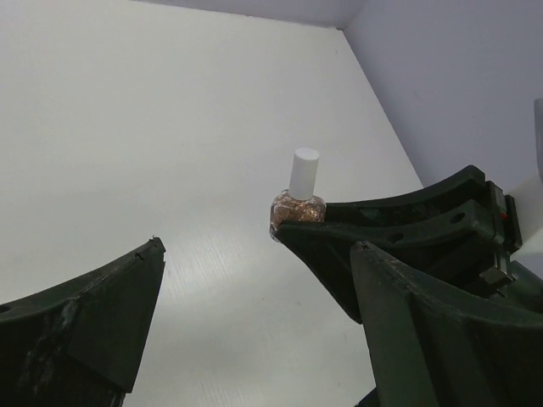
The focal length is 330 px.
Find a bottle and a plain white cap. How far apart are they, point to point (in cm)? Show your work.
Bottle: pixel (297, 203), depth ≈ 21.4 cm
Plain white cap: pixel (306, 157), depth ≈ 19.9 cm
Offset in the image plane ≈ 2.8 cm
Depth offset = 21.4 - 19.9 = 1.5 cm
Straight-line distance = √(offset in the image plane² + depth offset²) = √(2.8² + 1.5²) = 3.2 cm
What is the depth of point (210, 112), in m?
0.530
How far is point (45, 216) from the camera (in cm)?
35.9
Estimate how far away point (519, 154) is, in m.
0.641
